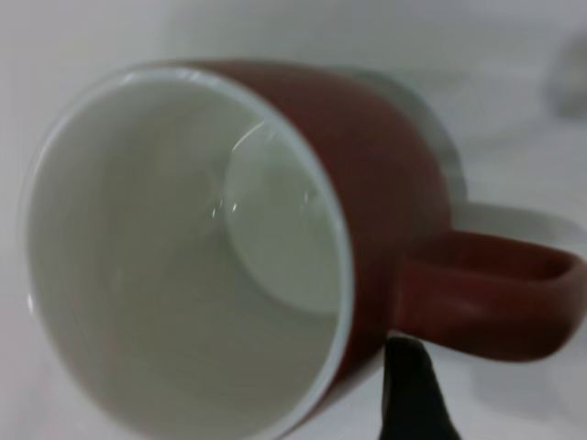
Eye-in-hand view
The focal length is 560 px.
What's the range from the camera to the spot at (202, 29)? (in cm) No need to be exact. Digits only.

18

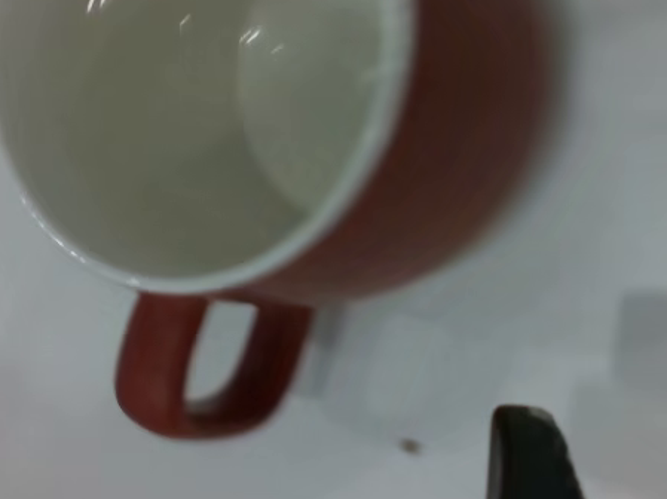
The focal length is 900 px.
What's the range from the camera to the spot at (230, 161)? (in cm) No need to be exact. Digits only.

22

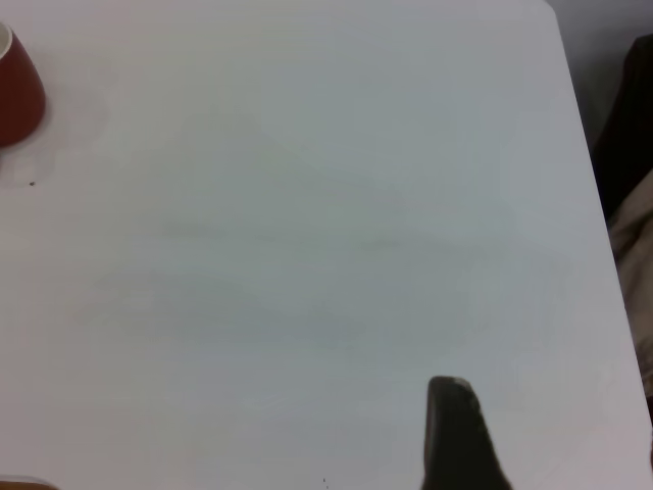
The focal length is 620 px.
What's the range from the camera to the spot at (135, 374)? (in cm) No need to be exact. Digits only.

47

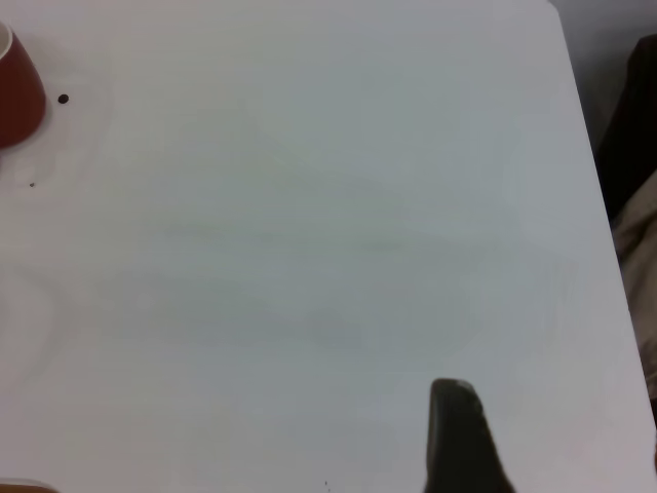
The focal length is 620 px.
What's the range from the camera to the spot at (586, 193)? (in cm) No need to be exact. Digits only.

58

